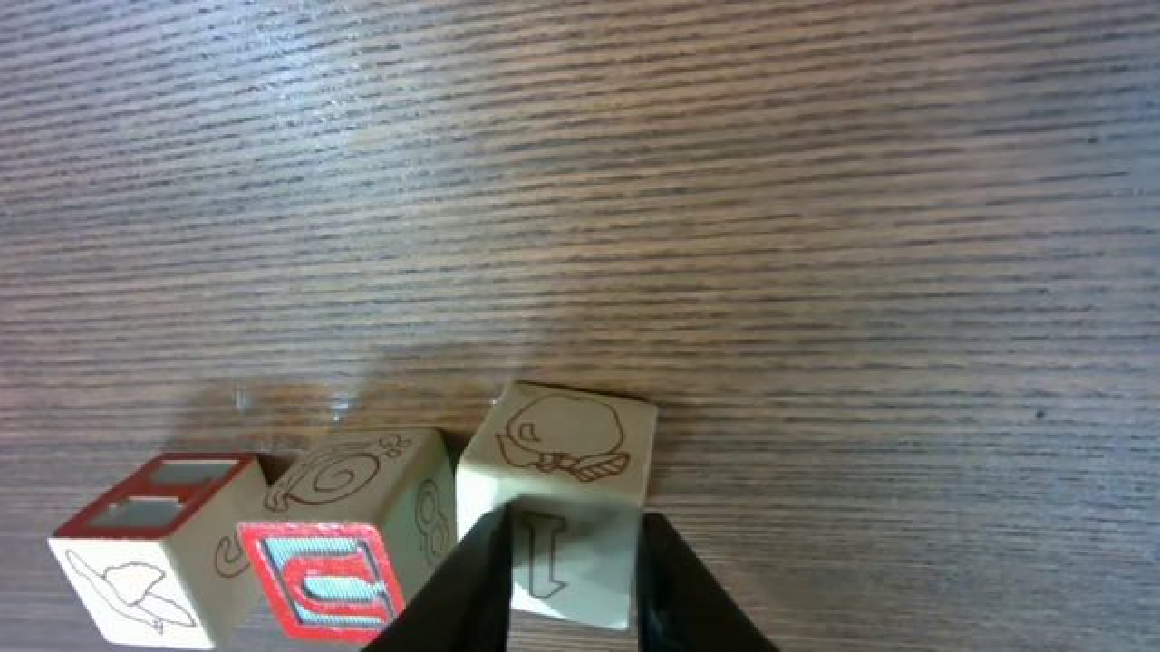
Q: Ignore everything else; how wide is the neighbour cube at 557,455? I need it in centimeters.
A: 3.0
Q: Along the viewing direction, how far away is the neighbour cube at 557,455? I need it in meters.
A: 0.099
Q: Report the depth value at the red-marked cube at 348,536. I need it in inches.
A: 4.1
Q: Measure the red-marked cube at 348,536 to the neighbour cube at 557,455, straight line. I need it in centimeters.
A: 4.0
